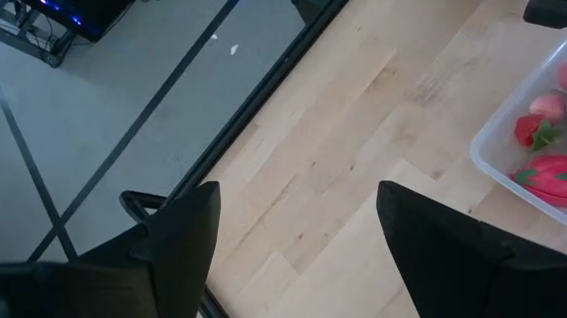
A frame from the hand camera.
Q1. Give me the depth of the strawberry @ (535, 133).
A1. around 12.3 inches

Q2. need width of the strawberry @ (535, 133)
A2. around 1.4 inches

